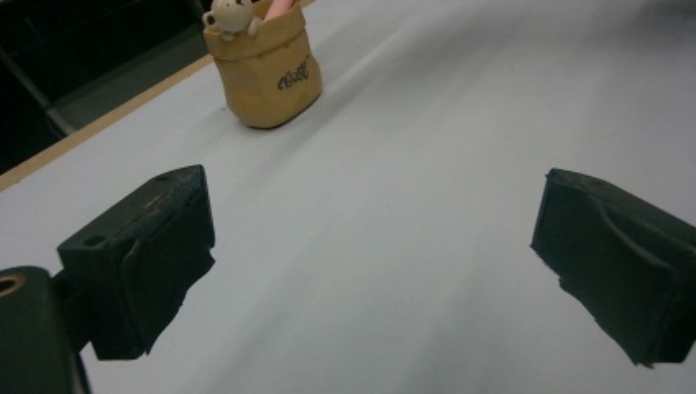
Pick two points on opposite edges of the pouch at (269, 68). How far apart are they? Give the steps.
Real size ~ 7.3 cm
Opposite edges: (224, 82), (312, 55)
Size in pixels = sqrt((312 - 224)**2 + (82 - 55)**2) = 92 px
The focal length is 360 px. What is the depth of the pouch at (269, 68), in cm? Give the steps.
Distance from the camera = focal length * real size / size in pixels = 360 * 7.3 / 92 = 28.6 cm
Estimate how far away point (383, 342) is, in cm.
14.8
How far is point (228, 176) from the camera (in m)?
0.260
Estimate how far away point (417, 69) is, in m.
0.317
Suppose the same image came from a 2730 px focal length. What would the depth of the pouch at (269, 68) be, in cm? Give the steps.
Distance from the camera = focal length * real size / size in pixels = 2730 * 7.3 / 92 = 216.6 cm
